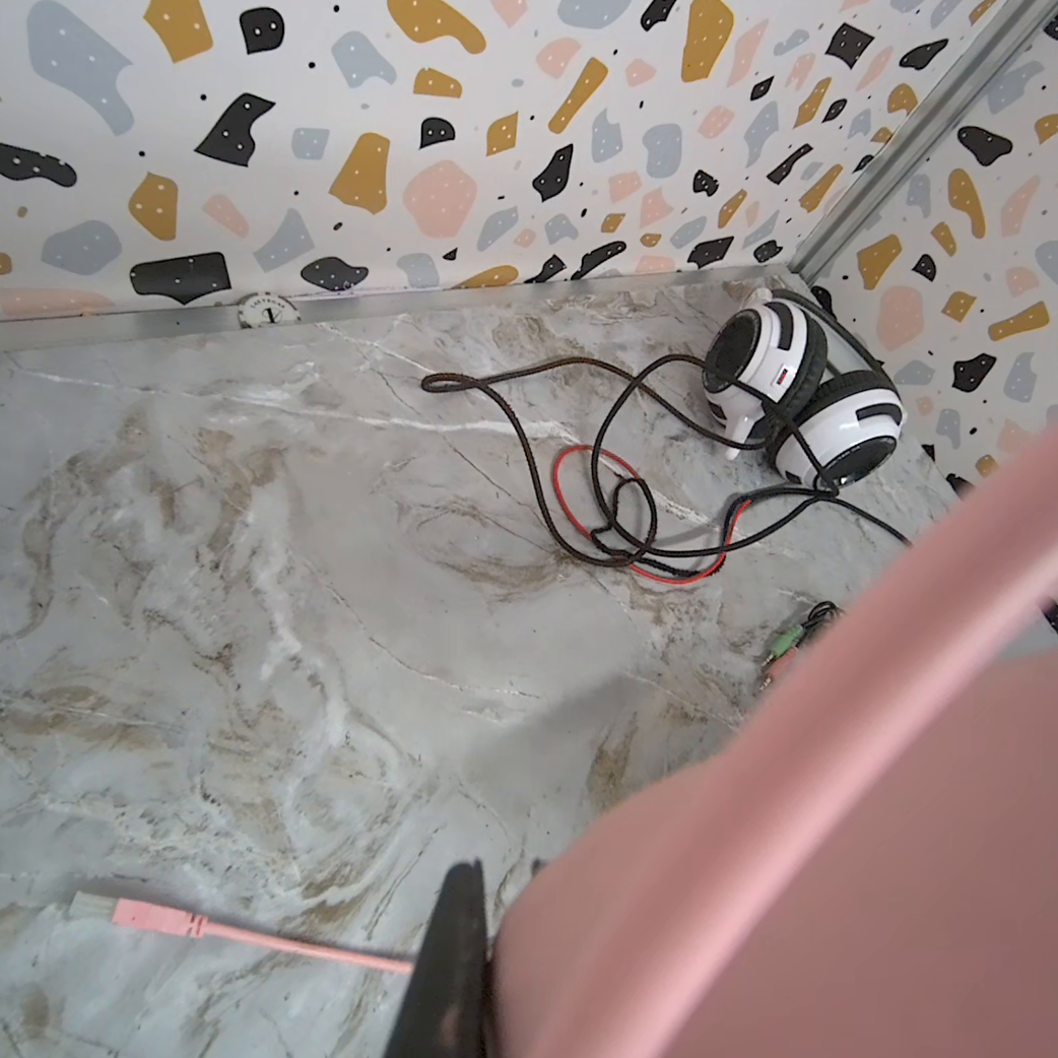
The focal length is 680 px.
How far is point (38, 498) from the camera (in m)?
0.336
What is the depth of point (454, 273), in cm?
54.7
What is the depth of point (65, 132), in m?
0.332
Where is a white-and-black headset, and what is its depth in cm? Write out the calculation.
Position in the image: (770, 345)
Opposite edges: (725, 323), (875, 468)
Size in the image = sqrt((875 - 725)^2 + (468 - 323)^2) = 209 px
Real size ≈ 15.5 cm
Depth = focal length * real size / size in the image = 680 * 15.5 / 209 = 50.4 cm
